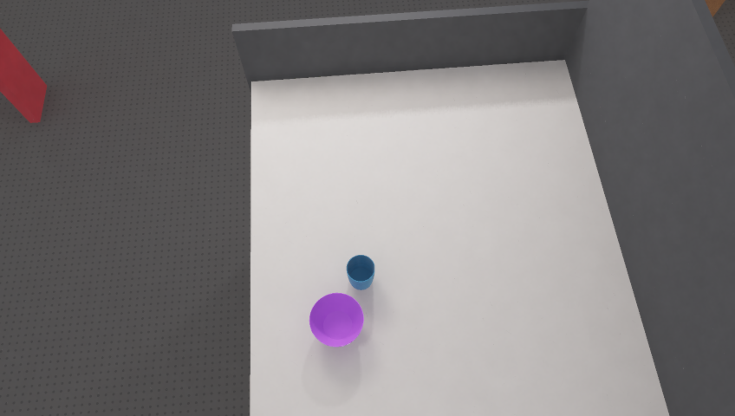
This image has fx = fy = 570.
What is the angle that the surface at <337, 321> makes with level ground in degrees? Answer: 0°
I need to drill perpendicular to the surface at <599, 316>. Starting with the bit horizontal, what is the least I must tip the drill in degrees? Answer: 90°
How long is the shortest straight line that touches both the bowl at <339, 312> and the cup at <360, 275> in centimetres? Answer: 2.7 cm
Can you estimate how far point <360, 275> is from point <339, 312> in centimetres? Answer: 8.6 cm
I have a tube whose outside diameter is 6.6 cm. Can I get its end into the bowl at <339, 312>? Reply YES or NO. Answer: YES
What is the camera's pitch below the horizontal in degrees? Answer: 65°
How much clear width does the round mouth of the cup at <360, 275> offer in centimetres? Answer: 5.2 cm
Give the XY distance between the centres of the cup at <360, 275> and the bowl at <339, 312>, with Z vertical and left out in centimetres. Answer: 10.4 cm
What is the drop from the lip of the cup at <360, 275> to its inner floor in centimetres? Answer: 5.9 cm
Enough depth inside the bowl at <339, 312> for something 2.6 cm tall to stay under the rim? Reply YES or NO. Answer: YES
